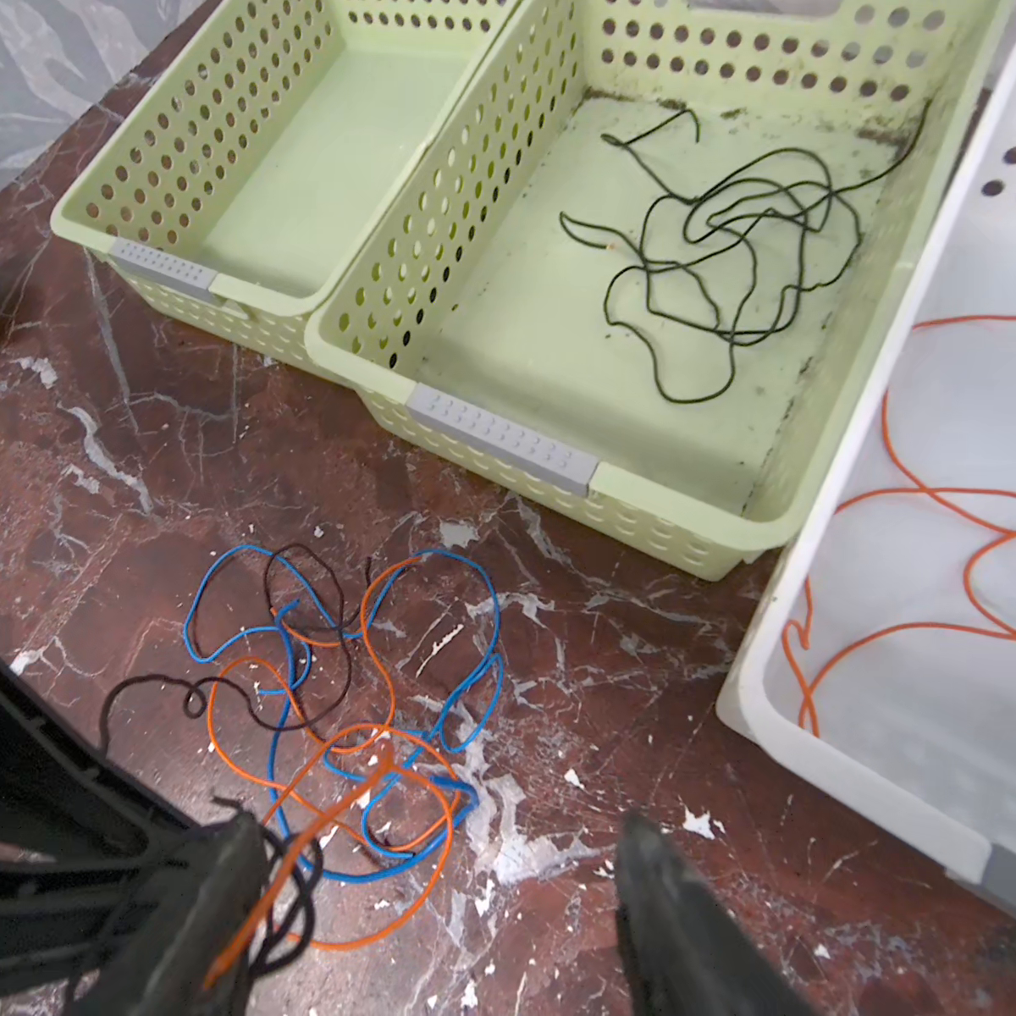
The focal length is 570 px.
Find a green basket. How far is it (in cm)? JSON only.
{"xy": [472, 344], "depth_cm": 33.3}
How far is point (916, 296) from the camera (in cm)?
19.6
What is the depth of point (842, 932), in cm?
20.7
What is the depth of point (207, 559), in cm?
32.6
